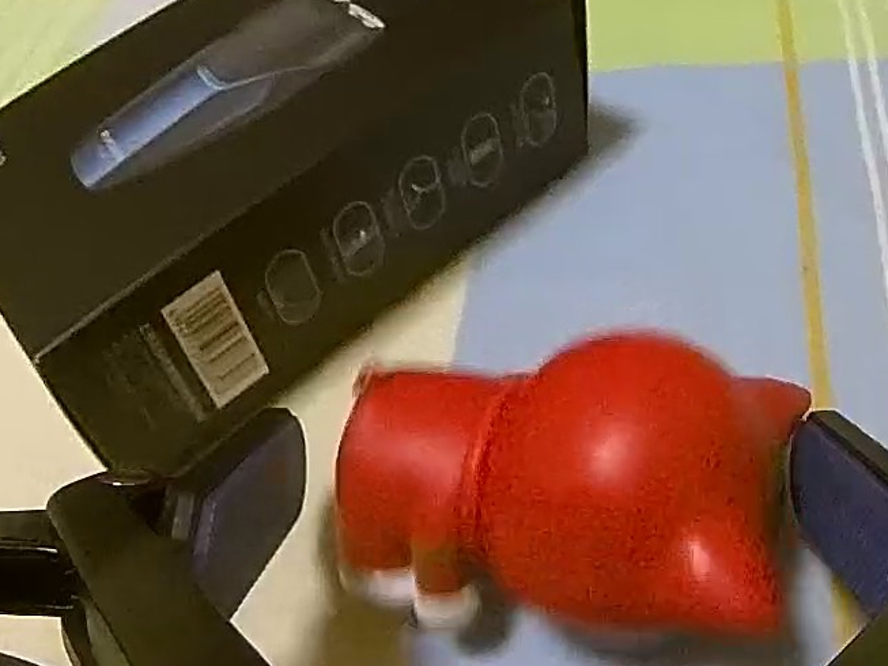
Input: To move the cardboard box at 249,173 toward the frame edge it is already nearest, should the wrist yaw right or left?
Output: right
Input: Shooting from very close at one fixed distance, which of the cardboard box at 249,173 or the glossy red animal figurine would need fewer photos stitched together to cover all of it?
Output: the glossy red animal figurine
Input: If the camera pans right, will the glossy red animal figurine drift toward the middle of the frame?
Output: yes
Input: Splitting the photo down the middle, which half would be safe to throw away if the glossy red animal figurine is needed, right or left?
Output: left
